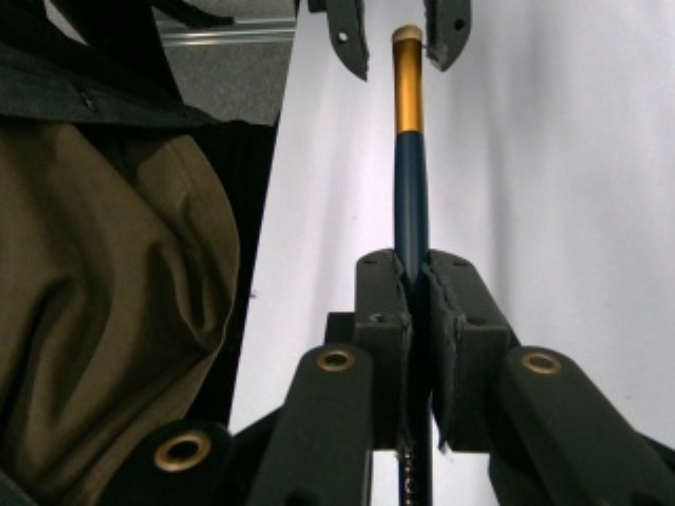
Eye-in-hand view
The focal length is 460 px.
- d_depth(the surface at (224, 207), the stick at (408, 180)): 22.4 centimeters
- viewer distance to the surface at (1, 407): 25.9 centimeters
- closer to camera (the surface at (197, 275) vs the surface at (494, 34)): the surface at (494, 34)
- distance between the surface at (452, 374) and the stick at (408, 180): 4.9 centimeters
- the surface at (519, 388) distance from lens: 6.1 centimeters
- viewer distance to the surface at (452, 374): 7.4 centimeters
